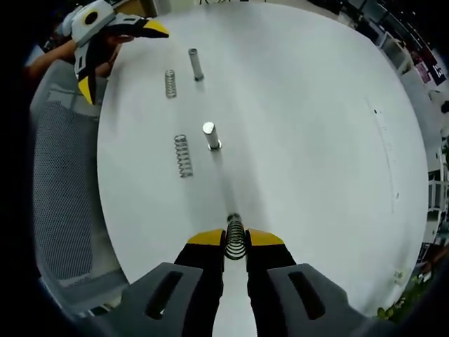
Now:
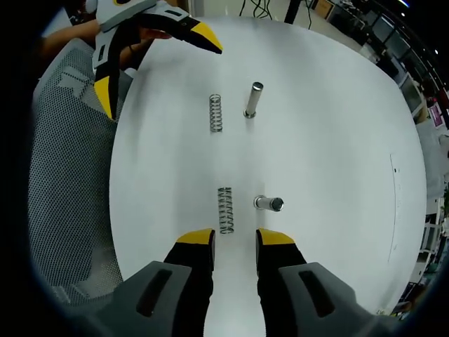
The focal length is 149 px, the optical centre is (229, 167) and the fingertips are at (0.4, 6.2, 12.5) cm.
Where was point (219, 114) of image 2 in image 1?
[173, 84]
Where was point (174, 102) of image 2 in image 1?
[143, 86]
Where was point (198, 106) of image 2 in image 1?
[159, 83]
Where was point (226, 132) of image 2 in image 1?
[180, 95]
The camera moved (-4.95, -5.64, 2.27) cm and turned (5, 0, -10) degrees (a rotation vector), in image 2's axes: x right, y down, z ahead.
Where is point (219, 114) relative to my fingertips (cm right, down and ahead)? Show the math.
Match in image 1: (173, 84)
Lens distortion: too large to triangulate
Depth by eye ≈ 18.7 cm
Right of the camera ≈ -1.3 cm
Down from the camera ≈ -7.0 cm
Offset = (right, down, depth) - fingertips = (-1.3, -7.0, 18.7) - (0.4, 6.2, 12.5) = (-1.7, -13.2, 6.2) cm
Between the fingers? no
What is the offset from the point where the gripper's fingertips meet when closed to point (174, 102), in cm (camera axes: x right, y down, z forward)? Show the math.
Match in image 1: (143, 86)
Lens distortion: too large to triangulate
Depth by eye ≈ 19.0 cm
Right of the camera ≈ -8.0 cm
Down from the camera ≈ -9.4 cm
Offset = (right, down, depth) - fingertips = (-8.0, -9.4, 19.0) - (0.4, 6.2, 12.5) = (-8.4, -15.6, 6.5) cm
Between the fingers? no
